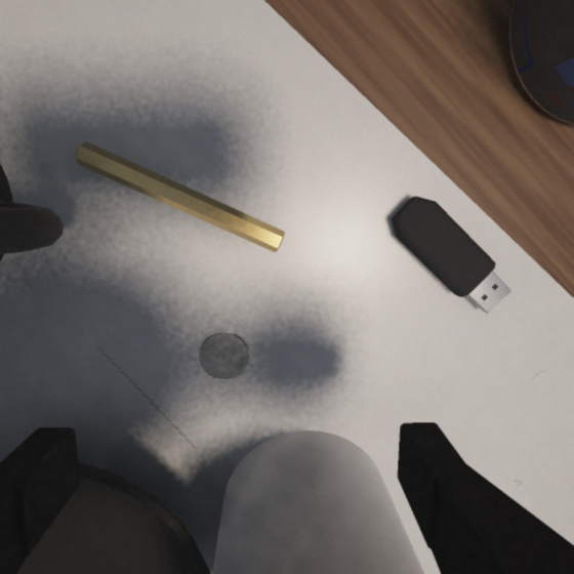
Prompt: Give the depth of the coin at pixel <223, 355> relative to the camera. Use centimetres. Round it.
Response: The depth is 15 cm.

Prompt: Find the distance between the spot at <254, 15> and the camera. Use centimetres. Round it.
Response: Roughly 13 cm.

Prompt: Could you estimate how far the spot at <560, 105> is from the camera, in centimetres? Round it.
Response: Looks like 13 cm.

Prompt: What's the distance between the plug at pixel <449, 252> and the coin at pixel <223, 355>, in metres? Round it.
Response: It comes to 0.09 m.

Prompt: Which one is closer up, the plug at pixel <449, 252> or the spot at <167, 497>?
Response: The plug at pixel <449, 252>, by the look of it.

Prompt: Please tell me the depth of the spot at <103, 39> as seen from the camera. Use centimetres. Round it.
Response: It's 13 cm away.

